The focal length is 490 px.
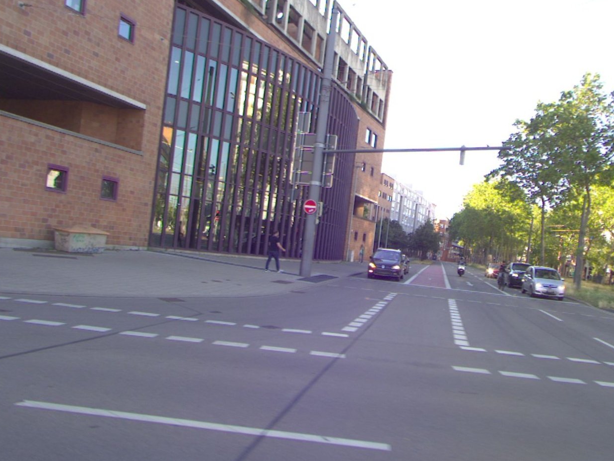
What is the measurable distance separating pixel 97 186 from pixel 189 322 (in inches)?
572

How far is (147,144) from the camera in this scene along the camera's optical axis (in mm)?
24037

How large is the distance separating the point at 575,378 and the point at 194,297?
9.02 m

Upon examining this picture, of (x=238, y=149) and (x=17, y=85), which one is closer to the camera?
(x=17, y=85)

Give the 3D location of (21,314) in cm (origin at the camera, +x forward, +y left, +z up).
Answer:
(858, 461, -133)

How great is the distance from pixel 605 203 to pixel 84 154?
174ft

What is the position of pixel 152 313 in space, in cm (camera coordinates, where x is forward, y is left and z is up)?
(975, 291, -155)

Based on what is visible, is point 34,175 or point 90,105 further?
point 90,105

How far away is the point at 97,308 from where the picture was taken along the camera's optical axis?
9.84m

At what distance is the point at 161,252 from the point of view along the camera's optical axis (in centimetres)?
2540

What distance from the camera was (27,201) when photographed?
19284 millimetres

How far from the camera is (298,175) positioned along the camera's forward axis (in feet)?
75.5

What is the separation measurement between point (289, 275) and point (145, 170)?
821 centimetres

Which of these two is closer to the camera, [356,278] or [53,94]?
[53,94]

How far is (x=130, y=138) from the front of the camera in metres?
24.0

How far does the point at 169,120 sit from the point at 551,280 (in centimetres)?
2083

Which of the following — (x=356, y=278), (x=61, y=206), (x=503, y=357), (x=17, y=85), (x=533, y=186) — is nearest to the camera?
(x=503, y=357)

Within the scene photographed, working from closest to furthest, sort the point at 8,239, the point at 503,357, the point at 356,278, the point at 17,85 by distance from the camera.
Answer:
the point at 503,357, the point at 8,239, the point at 17,85, the point at 356,278

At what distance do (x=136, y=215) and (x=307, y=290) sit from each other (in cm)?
1030

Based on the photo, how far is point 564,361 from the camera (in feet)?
26.7

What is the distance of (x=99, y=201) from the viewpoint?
865 inches

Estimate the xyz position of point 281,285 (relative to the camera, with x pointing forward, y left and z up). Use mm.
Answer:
(17902, 888, -1953)

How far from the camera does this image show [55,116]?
24.6m
